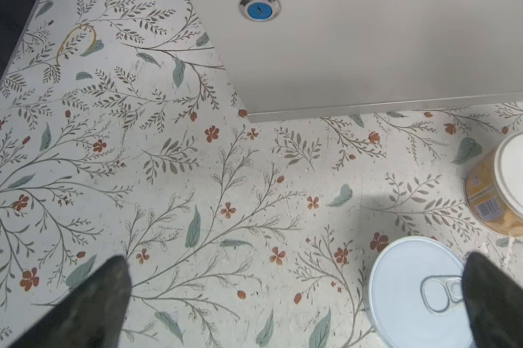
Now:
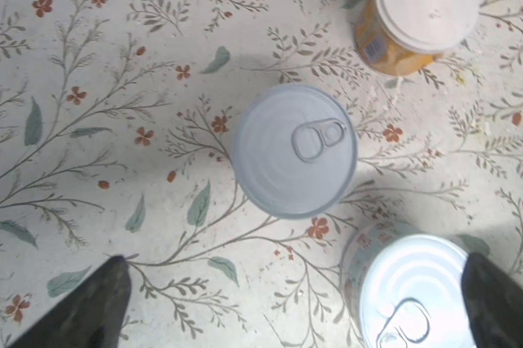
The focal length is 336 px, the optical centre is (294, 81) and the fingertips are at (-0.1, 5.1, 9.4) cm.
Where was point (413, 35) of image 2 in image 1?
out of view
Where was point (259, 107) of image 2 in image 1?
[389, 251]
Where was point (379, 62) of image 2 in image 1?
[492, 222]
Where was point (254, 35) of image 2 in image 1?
[374, 177]
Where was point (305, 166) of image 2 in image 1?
[433, 318]
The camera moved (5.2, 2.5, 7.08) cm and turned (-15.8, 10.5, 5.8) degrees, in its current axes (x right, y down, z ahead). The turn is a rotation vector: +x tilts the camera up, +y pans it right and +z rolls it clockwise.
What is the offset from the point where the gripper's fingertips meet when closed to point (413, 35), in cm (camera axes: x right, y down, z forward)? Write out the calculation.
Same point in image 1: out of view, so can't triangulate
Depth by eye: about 20.3 cm
Right of the camera: about 7.2 cm
Down from the camera: about -2.6 cm
From the fingertips = (right, down, depth) - fingertips = (7.2, -2.6, 20.3) - (-0.1, 5.1, 9.4) = (7.3, -7.7, 10.9) cm
Between the fingers? no
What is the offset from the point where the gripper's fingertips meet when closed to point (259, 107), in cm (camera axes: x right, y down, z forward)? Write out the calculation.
Same point in image 1: (389, 251)
Lens distortion: small
Without the rotation = (389, 251) rotated by (15.8, -10.5, -5.8) degrees = (330, 137)
Disparity in x = 330 - 259 = 71 px
Pixels from centre = 330 - 294 = 36 px
Depth = (focal length * move right - pixels from centre * move ahead) / disparity = (336 * 5.2 - 36 * 7.08) / 71 = (1747.2 - 254.88) / 71 = 1492.32 / 71 = 21.0 cm
Right of the camera = (x - centre x) * depth / focal length = (259 - 294) * 21.0 / 336 = -2.2 cm
Down from the camera = (y - centre y) * depth / focal length = (107 - 81) * 21.0 / 336 = 1.6 cm
From the fingertips = (right, down, depth) - fingertips = (-2.2, 1.6, 21.0) - (-0.1, 5.1, 9.4) = (-2.1, -3.5, 11.6) cm
Between the fingers? no
